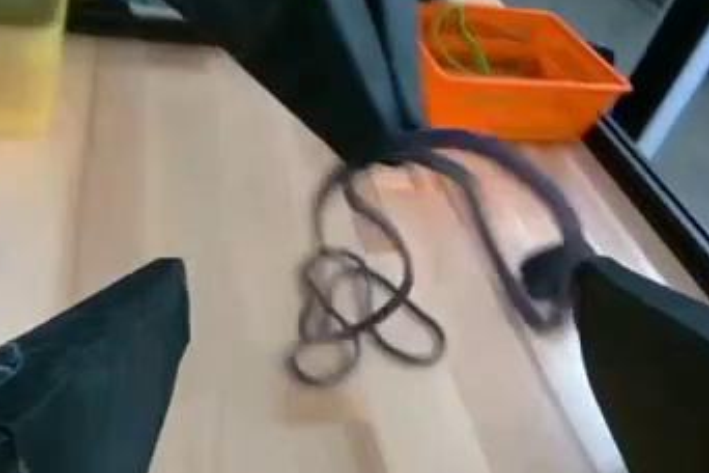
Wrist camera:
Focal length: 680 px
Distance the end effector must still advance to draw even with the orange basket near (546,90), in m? The orange basket near (546,90): 0.338 metres.
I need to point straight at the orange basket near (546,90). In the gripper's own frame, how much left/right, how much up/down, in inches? Move 5.2 inches to the right and 1.8 inches down.
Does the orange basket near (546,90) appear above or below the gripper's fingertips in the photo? The orange basket near (546,90) appears above the gripper's fingertips in the photo.
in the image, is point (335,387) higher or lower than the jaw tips In the image, point (335,387) appears lower than the jaw tips.
